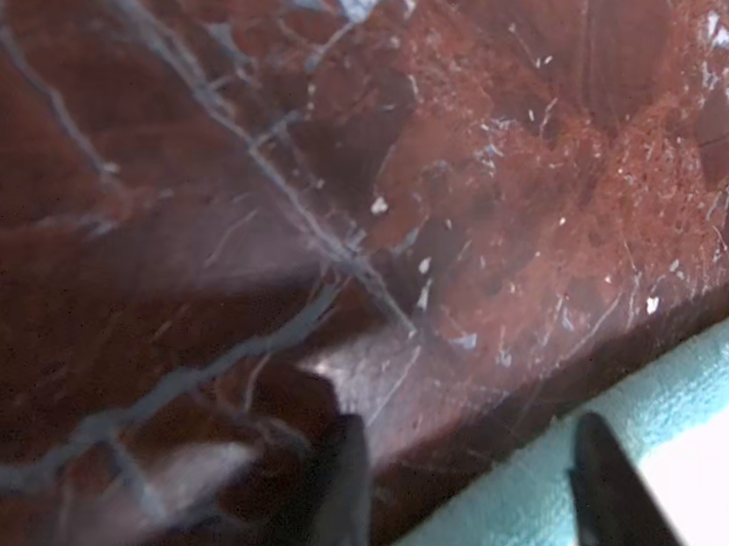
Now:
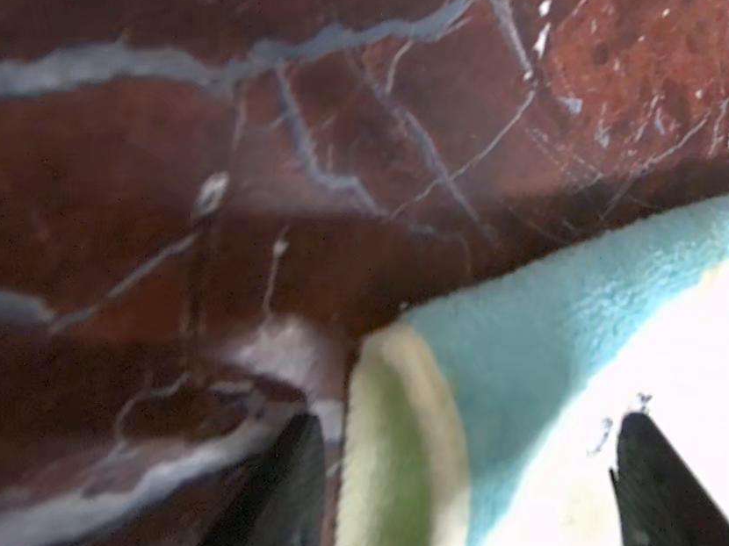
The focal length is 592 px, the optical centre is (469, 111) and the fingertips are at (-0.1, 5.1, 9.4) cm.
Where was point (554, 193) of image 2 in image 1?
[455, 429]
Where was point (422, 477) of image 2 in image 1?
out of view
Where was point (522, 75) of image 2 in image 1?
[405, 335]
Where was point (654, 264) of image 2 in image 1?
[562, 497]
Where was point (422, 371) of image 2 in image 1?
out of view
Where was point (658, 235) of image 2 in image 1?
[567, 454]
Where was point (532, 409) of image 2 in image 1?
out of view
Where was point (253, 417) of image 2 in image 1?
out of view
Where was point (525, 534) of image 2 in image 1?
out of view
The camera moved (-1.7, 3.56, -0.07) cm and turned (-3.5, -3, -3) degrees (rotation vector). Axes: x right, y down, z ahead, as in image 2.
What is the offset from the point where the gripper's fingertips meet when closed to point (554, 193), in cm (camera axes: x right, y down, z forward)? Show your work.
Match in image 1: (455, 429)
Lens distortion: small
With the camera's turn undone = (455, 429) rotated by (3.5, 3, 3) degrees = (471, 383)
Disparity in y = 383 - 193 = 190 px
Pixels from centre = 383 - 111 = 272 px
Depth = (focal length × move down - pixels from centre × move ahead) / disparity = (592 × 3.56 - 272 × (-0.07)) / 190 = (2107.52 - (-19.04)) / 190 = 2126.56 / 190 = 11.2 cm
Right of the camera = (x - centre x) × depth / focal length = (554 - 469) × 11.2 / 592 = 1.6 cm
Down from the camera = (y - centre y) × depth / focal length = (193 - 111) × 11.2 / 592 = 1.6 cm
From the fingertips = (right, down, depth) - fingertips = (1.6, 1.6, 11.2) - (-0.1, 5.1, 9.4) = (1.7, -3.5, 1.8) cm
Would the fingertips close on that exact spot? no
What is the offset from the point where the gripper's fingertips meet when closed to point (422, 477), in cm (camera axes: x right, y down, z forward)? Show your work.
Match in image 1: out of view, so can't triangulate
Depth ≈ 9.1 cm
Right of the camera ≈ -0.7 cm
Down from the camera ≈ 5.2 cm
From the fingertips = (right, down, depth) - fingertips = (-0.7, 5.2, 9.1) - (-0.1, 5.1, 9.4) = (-0.6, 0.1, -0.3) cm
Would the fingertips close on that exact spot? yes
